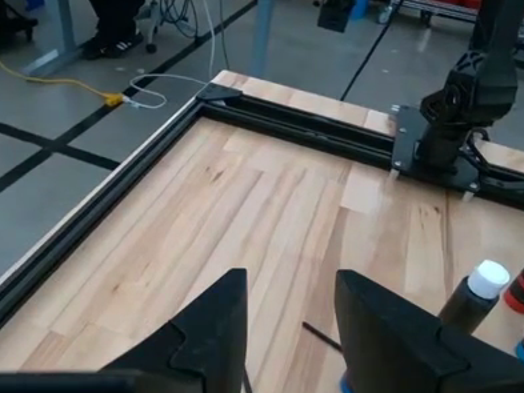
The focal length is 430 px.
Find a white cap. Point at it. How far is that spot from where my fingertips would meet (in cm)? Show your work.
Where the fingertips would meet: pixel (294, 292), depth ≈ 11.0 cm
White cap: pixel (488, 279), depth ≈ 36.3 cm
Forward = object depth - fingertip depth = 36.3 - 11.0 = 25.3 cm
Right of the fingertips ≈ 18.8 cm
Down from the fingertips ≈ 3.4 cm
Straight-line distance = √(forward² + right² + down²) = √(25.3² + 18.8² + 3.4²) = 31.7 cm
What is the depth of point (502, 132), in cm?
260.1
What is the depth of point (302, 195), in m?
0.572
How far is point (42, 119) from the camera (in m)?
2.122
